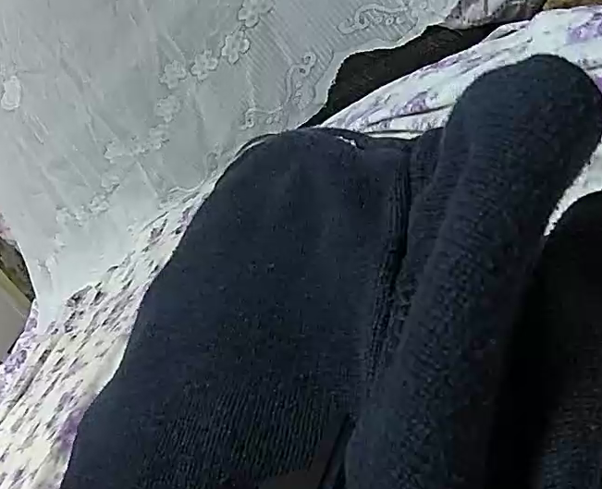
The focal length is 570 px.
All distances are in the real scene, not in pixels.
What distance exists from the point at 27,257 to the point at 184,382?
3.919ft

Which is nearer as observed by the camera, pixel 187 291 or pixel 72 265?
pixel 187 291

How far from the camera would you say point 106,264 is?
1.023 meters

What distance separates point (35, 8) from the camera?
816 mm

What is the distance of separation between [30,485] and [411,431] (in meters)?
0.500

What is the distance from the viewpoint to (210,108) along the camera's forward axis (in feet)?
2.621

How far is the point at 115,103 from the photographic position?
0.867m

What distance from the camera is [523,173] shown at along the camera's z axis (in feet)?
0.278

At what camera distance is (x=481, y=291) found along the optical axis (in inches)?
3.23

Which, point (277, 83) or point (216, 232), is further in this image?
point (277, 83)

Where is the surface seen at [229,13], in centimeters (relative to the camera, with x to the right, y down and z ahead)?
(-10.5, -29.4, 69.1)

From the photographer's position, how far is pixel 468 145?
0.312ft

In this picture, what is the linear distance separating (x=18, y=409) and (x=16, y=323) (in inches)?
45.83

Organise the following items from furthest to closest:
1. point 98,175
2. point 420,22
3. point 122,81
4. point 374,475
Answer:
point 98,175 > point 122,81 > point 420,22 > point 374,475

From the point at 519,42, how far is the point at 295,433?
0.358 metres

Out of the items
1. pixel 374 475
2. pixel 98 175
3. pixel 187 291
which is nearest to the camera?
pixel 374 475

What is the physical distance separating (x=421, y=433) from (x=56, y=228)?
45.04 inches

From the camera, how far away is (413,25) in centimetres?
58.9

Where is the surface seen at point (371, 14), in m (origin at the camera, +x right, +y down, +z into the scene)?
(0.068, -0.263, 0.611)

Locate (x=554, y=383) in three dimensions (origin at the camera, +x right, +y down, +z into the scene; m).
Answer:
(0.042, 0.023, 0.086)

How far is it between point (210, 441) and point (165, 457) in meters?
0.013

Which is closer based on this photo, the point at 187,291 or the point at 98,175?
the point at 187,291

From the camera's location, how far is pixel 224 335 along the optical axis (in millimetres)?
148
